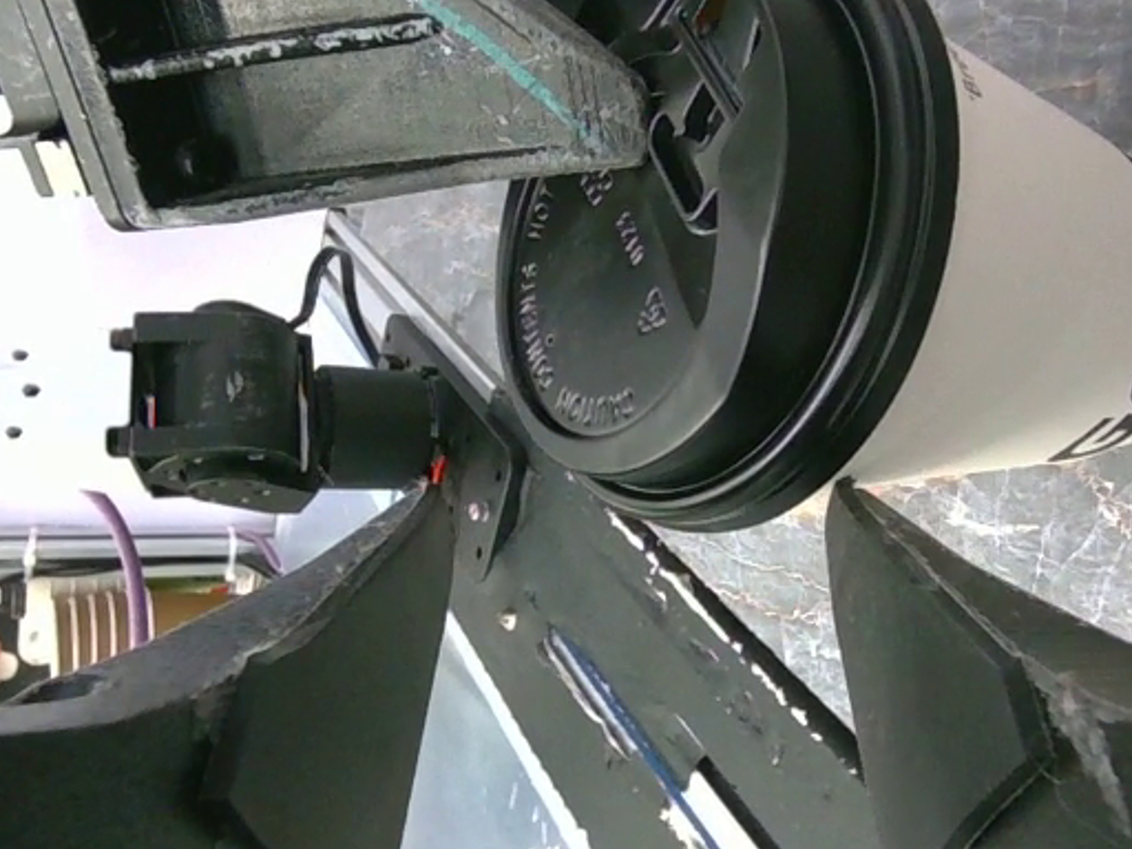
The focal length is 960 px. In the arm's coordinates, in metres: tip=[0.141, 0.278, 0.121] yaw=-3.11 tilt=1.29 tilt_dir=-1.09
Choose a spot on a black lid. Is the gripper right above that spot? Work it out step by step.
Black lid: pixel (719, 275)
Spot straight below the gripper: (1064, 521)
Error right in the image ≈ 0.036 m (measured in the arm's xy plane; from this camera angle, the point appears left of the landing spot)
Error up in the image ≈ 0.027 m
Image right, in the arm's axes = (cos(yaw), sin(yaw)) = (cos(-3.11), sin(-3.11)) = (-1.000, -0.032)
Image up, in the arm's axes = (-sin(yaw), cos(yaw)) = (0.032, -1.000)
Move = error right · image right + error up · image up = 0.036 · (-1.000, -0.032) + 0.027 · (0.032, -1.000) = (-0.035, -0.028) m
Target = tip + move = (0.141, 0.278) + (-0.035, -0.028) = (0.106, 0.250) m
Distance to move = √((-0.035)² + (-0.028)²) = 0.045 m
Lined up (within 0.02 m)? 0.045 ≥ 0.02, so no
